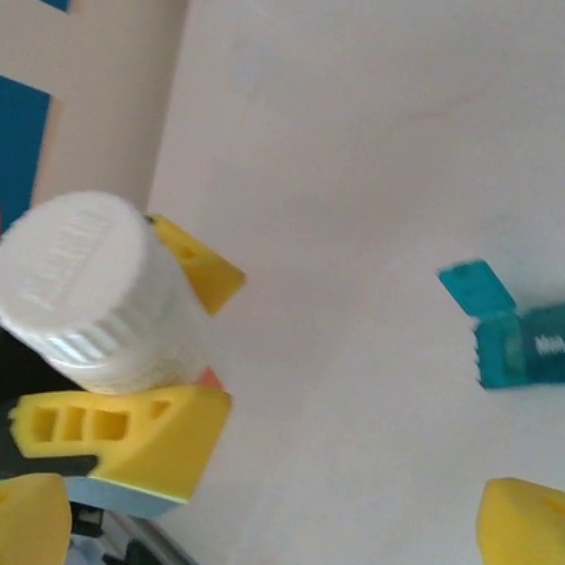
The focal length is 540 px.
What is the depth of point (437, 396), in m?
0.34
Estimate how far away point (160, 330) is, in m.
0.13
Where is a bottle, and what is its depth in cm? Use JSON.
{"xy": [86, 287], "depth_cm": 12.0}
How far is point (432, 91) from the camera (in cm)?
38.1
